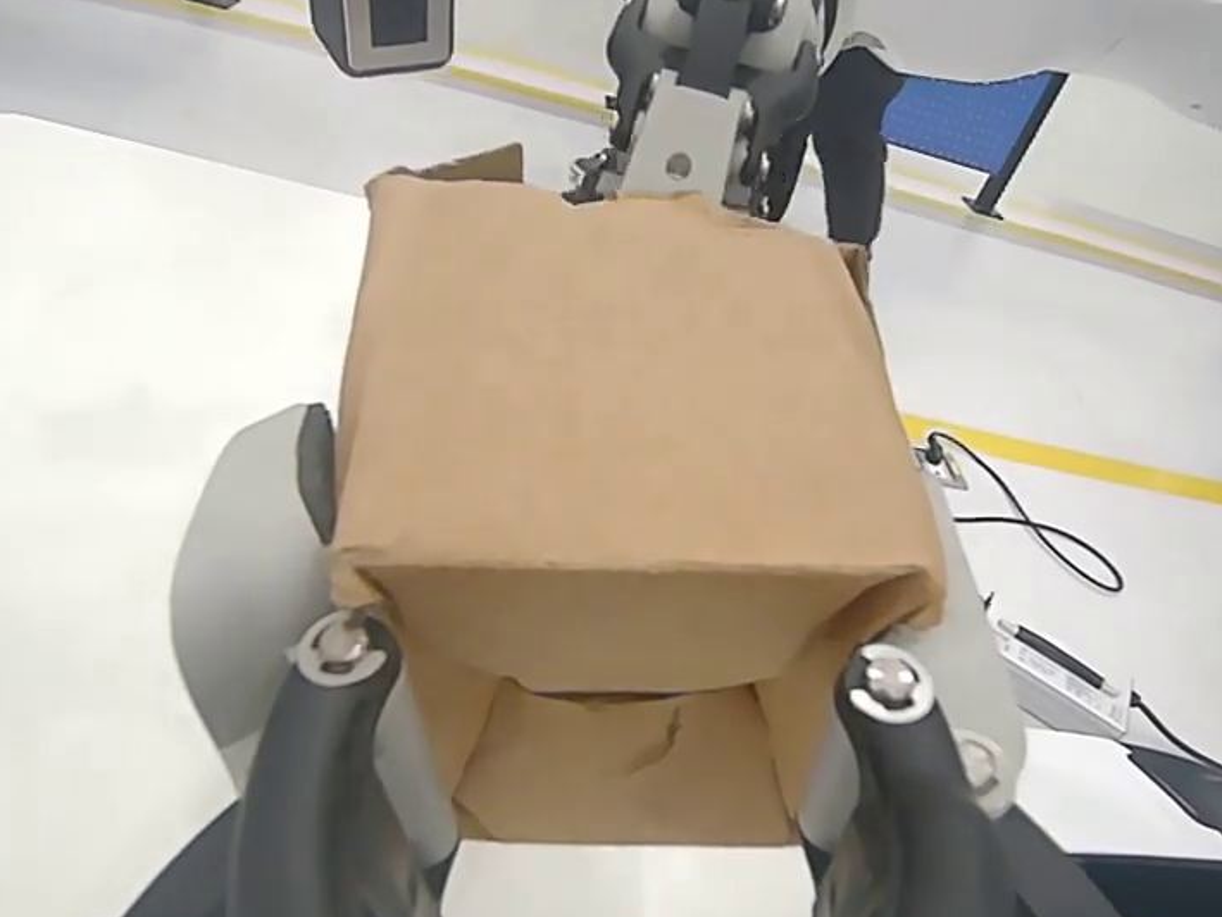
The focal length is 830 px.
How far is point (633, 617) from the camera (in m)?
0.10
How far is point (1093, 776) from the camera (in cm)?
72.1
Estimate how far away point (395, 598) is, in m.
0.10
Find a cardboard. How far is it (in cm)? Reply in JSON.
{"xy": [629, 500], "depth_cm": 10.0}
